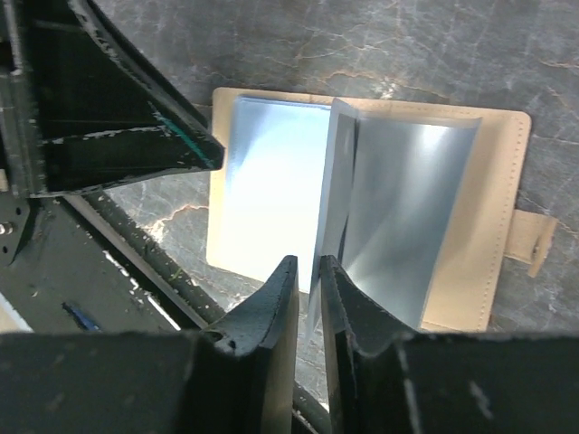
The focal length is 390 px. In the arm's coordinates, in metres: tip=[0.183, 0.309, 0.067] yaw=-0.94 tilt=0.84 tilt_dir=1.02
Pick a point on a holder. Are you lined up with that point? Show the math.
Holder: pixel (493, 209)
Where the gripper would land if lowered vertically: (351, 240)
Gap right in the image ≈ 0.064 m
Gap up in the image ≈ 0.018 m
Image right, in the arm's axes = (cos(yaw), sin(yaw)) = (cos(-0.94), sin(-0.94)) = (0.590, -0.808)
Image up, in the arm's axes = (-sin(yaw), cos(yaw)) = (0.808, 0.590)
Move = gap right · image right + gap up · image up = 0.064 · (0.590, -0.808) + 0.018 · (0.808, 0.590) = (0.052, -0.041) m
New position = tip + move = (0.183, 0.309) + (0.052, -0.041) = (0.235, 0.268) m
Length of the move = √(0.052² + (-0.041)²) = 0.066 m
Lined up (within 0.02 m)? 0.066 ≥ 0.02, so no
